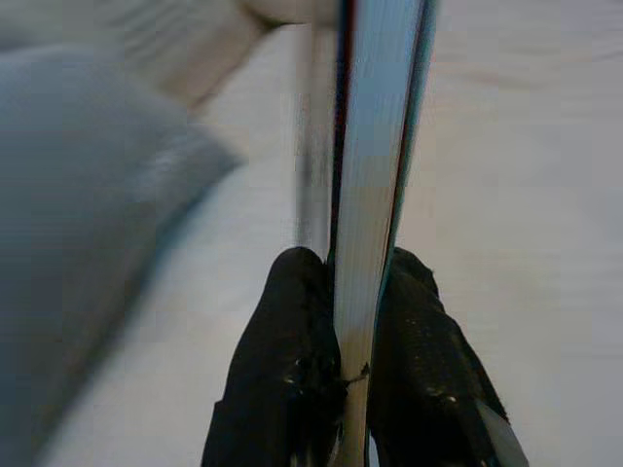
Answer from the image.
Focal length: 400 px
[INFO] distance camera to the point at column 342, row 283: 0.07 metres.
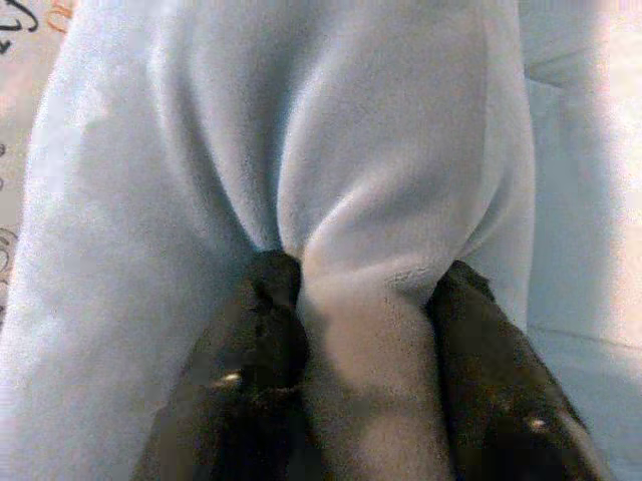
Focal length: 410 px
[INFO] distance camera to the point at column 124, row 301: 0.09 metres.
